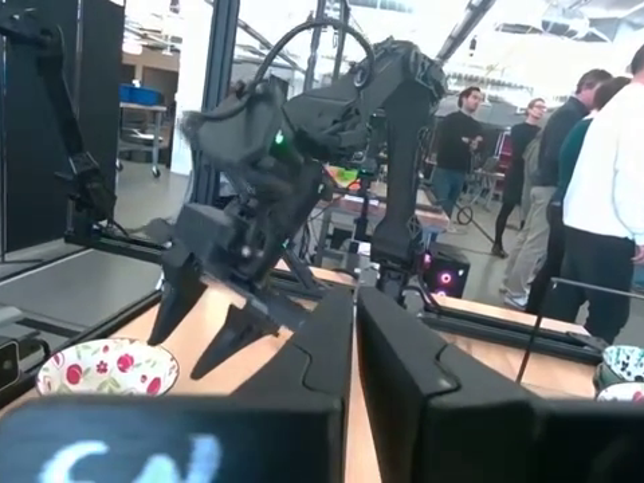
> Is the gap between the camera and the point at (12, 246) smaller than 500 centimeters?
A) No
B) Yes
B)
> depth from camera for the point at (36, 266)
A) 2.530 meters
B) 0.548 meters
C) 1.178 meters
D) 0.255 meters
A)
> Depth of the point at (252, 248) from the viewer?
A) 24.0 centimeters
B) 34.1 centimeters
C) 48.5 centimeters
B)
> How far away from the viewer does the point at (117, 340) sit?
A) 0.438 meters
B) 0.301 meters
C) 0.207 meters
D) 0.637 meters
A)
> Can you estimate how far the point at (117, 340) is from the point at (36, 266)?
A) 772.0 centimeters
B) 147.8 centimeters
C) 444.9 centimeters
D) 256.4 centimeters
D)
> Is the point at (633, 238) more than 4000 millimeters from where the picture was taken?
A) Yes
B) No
B)
